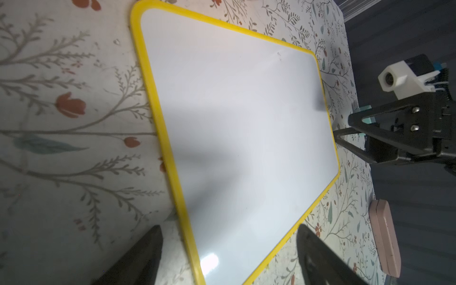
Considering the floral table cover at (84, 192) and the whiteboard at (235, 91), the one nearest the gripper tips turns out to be the floral table cover.
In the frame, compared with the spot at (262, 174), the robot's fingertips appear lower.
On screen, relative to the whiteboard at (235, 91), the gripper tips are lower.
